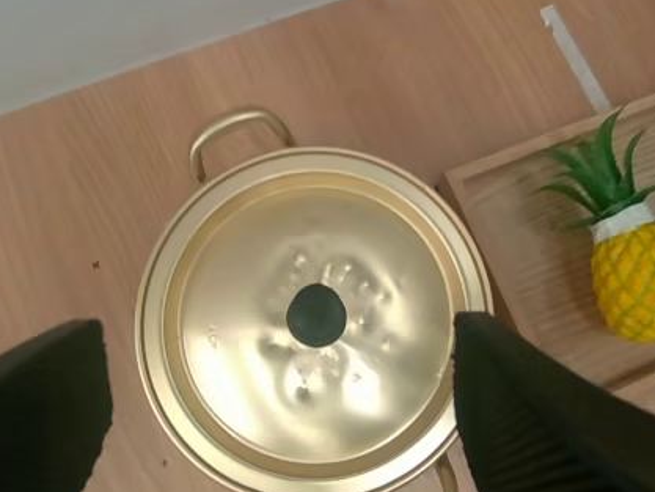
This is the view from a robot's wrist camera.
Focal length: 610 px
point (594, 440) compared to point (91, 183), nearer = Point (594, 440).
point (492, 382) compared to point (278, 55), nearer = Point (492, 382).
point (533, 172) compared to point (164, 327), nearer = Point (164, 327).
point (164, 327) distance from point (547, 41) = 32 centimetres.
point (547, 41) depth (from camera) = 41 centimetres.
